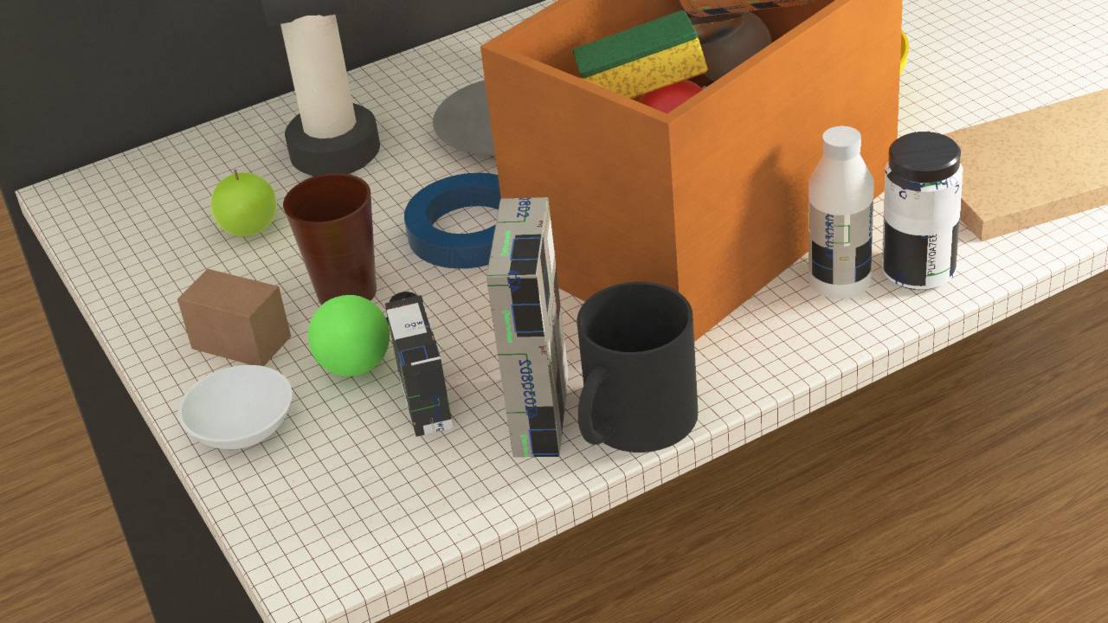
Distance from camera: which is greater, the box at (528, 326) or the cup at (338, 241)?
The cup is more distant.

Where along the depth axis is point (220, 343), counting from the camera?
Roughly 1.43 meters.

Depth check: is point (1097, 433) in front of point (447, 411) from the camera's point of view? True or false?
false

